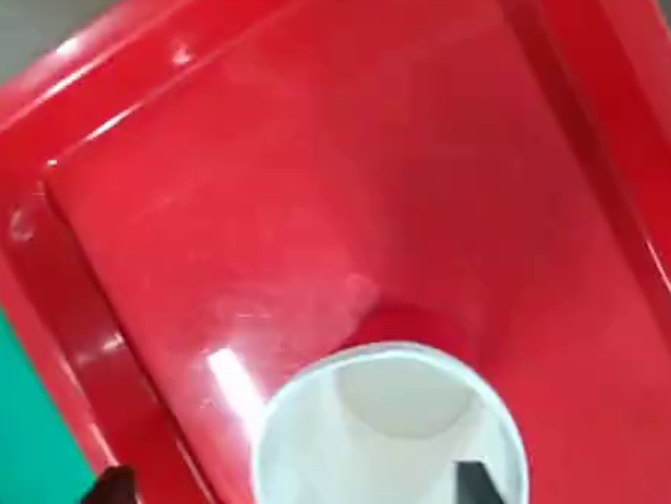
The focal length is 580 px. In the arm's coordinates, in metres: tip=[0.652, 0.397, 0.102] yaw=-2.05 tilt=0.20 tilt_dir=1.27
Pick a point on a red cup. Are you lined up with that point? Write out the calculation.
Red cup: pixel (375, 473)
Spot straight below the gripper: (352, 371)
Offset right in the picture: about 0.013 m
Offset up in the picture: about -0.026 m
Picture right, in the arm's axes = (cos(yaw), sin(yaw)) = (cos(-2.05), sin(-2.05)) = (-0.461, -0.887)
Picture up, in the arm's axes = (-sin(yaw), cos(yaw)) = (0.887, -0.461)
Move = offset right * picture right + offset up * picture up = 0.013 * (-0.461, -0.887) + (-0.026) * (0.887, -0.461) = (-0.029, 0.000) m
Goal = tip + move = (0.652, 0.397) + (-0.029, 0.000) = (0.623, 0.397) m
Length of the move = sqrt((-0.029)^2 + 0.000^2) = 0.029 m
Lined up (within 0.02 m)? 0.029 >= 0.02, so no
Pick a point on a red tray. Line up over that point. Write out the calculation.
Red tray: pixel (571, 356)
Spot straight below the gripper: (352, 371)
Offset right in the picture: about 0.085 m
Offset up in the picture: about 0.007 m
Picture right, in the arm's axes = (cos(yaw), sin(yaw)) = (cos(-2.05), sin(-2.05)) = (-0.461, -0.887)
Picture up, in the arm's axes = (-sin(yaw), cos(yaw)) = (0.887, -0.461)
Move = offset right * picture right + offset up * picture up = 0.085 * (-0.461, -0.887) + 0.007 * (0.887, -0.461) = (-0.033, -0.079) m
Goal = tip + move = (0.652, 0.397) + (-0.033, -0.079) = (0.619, 0.318) m
Length of the move = sqrt((-0.033)^2 + (-0.079)^2) = 0.086 m
Lined up already (within 0.02 m)? 0.086 >= 0.02, so no
